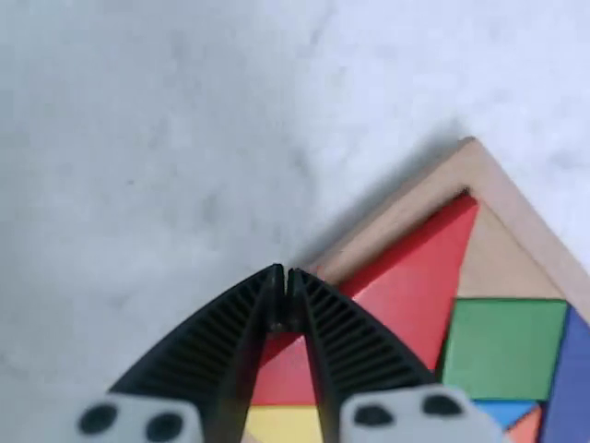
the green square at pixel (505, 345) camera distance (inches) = 5.3
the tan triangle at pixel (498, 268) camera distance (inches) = 5.1
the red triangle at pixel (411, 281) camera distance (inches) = 5.0
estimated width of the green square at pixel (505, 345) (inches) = 1.5
